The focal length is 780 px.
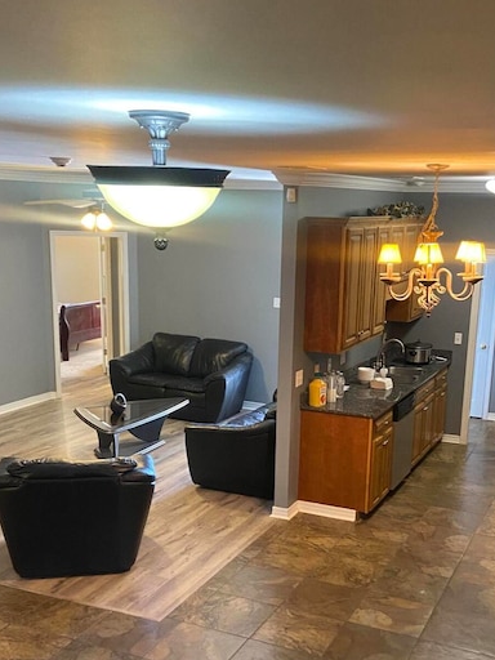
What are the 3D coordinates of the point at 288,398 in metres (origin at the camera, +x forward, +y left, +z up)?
(6.36, -0.33, -0.57)

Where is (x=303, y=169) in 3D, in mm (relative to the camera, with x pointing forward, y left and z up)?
(5832, -413, 1163)

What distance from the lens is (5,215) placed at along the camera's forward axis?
933cm

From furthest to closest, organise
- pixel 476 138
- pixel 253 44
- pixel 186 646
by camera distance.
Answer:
pixel 186 646 > pixel 476 138 > pixel 253 44

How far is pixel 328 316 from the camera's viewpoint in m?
6.35

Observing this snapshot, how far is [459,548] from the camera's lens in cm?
589

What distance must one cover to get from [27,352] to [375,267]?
4.86m

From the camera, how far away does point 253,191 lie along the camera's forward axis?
382 inches

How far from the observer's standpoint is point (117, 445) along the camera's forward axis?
7.74 m

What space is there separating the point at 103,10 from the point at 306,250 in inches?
202

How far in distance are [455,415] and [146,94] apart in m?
7.30

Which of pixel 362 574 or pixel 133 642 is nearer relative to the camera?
pixel 133 642

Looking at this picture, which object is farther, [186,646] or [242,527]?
[242,527]

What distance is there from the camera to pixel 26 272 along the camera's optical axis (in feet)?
31.9

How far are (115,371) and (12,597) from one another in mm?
4805

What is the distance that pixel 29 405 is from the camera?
989 cm

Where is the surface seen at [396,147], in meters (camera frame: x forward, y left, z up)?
(3.59, -0.67, 0.82)

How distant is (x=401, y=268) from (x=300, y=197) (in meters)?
1.96

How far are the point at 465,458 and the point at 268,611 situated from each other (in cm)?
402

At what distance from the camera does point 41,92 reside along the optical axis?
2.16m

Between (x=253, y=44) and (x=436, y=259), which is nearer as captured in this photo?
(x=253, y=44)

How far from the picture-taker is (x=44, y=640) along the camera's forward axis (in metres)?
4.48

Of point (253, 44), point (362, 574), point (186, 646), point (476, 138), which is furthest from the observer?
point (362, 574)
